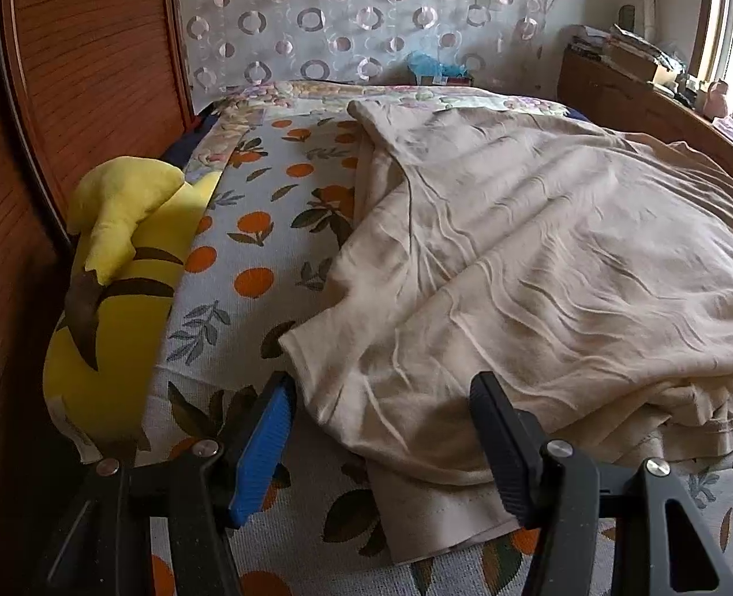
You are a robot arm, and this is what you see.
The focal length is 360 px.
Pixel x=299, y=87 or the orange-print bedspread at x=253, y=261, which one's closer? orange-print bedspread at x=253, y=261
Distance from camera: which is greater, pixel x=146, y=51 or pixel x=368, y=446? pixel x=146, y=51
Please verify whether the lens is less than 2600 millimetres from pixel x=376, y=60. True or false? True.
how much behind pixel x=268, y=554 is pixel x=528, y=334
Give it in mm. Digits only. 48
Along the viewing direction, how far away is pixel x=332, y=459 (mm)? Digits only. 114
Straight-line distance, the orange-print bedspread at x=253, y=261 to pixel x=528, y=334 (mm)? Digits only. 137
